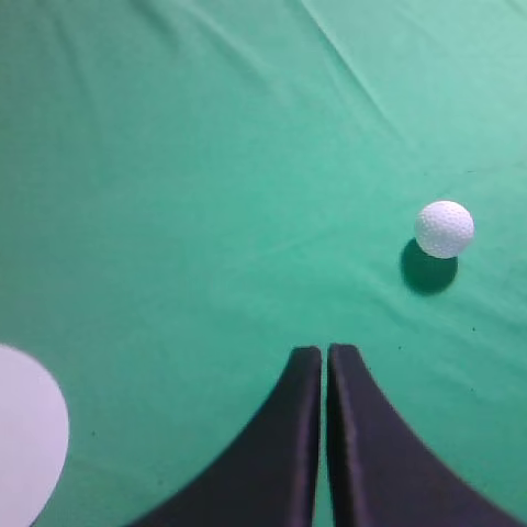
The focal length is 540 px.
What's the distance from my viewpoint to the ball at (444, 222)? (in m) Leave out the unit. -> 0.349
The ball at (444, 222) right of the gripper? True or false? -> true
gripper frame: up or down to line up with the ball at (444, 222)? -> down
